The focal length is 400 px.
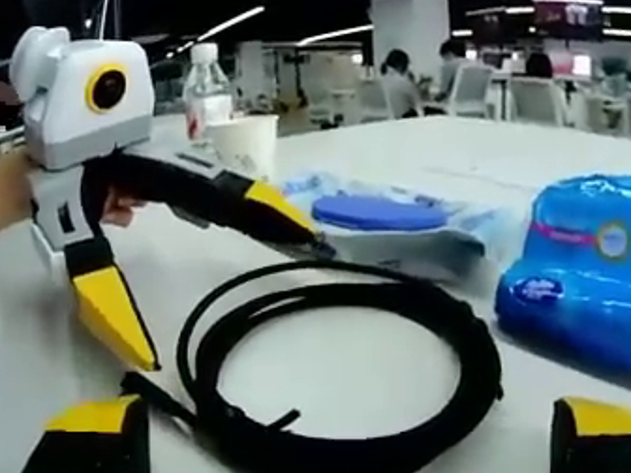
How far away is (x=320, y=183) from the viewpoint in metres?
0.372

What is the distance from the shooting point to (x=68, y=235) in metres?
0.165

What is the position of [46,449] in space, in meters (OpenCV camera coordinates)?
(-0.063, 0.049, 0.066)

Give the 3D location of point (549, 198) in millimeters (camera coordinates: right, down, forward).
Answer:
(111, -18, 165)

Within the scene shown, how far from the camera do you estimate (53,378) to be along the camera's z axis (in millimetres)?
160

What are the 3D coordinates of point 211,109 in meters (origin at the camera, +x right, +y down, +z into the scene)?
(-0.122, -0.145, 0.433)

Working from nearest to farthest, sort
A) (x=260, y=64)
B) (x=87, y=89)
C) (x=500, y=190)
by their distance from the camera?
(x=87, y=89), (x=500, y=190), (x=260, y=64)

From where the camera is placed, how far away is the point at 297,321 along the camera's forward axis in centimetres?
20.0

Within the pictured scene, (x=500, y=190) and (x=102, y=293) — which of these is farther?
(x=500, y=190)

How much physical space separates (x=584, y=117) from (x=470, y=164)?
273.5 centimetres

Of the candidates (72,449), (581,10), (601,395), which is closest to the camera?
(72,449)

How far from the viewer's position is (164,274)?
264mm

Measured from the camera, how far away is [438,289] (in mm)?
185

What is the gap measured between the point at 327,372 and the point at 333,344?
2.0cm

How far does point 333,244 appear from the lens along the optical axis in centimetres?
24.7

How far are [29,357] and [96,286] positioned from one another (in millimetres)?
92

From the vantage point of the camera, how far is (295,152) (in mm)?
671

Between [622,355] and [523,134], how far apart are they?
757mm

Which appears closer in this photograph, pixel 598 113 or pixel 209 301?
pixel 209 301

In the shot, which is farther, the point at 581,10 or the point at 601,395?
the point at 581,10

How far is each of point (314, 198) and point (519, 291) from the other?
0.218 m

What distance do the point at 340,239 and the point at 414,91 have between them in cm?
346.1

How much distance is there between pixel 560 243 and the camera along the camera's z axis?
15.4 centimetres
